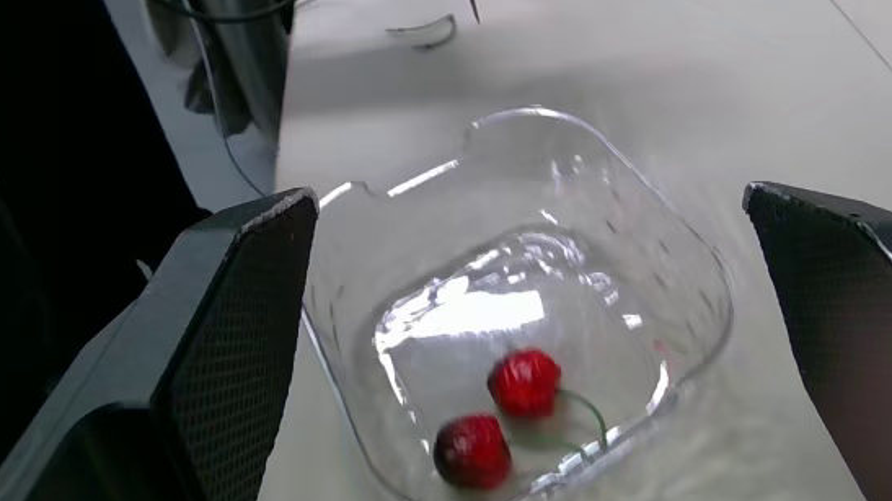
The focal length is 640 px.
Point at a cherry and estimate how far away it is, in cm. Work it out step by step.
Pixel: (470, 452)
Opposite edges: (434, 451), (509, 451)
Size in pixels = 509 - 434 = 75 px
Actual size ≈ 3.0 cm
Depth = focal length * actual size / size in pixels = 640 * 3.0 / 75 = 25.6 cm
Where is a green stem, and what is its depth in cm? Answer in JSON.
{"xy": [565, 392], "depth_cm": 28.4}
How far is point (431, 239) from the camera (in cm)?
35.0
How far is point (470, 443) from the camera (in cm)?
25.2
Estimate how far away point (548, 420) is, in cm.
27.6
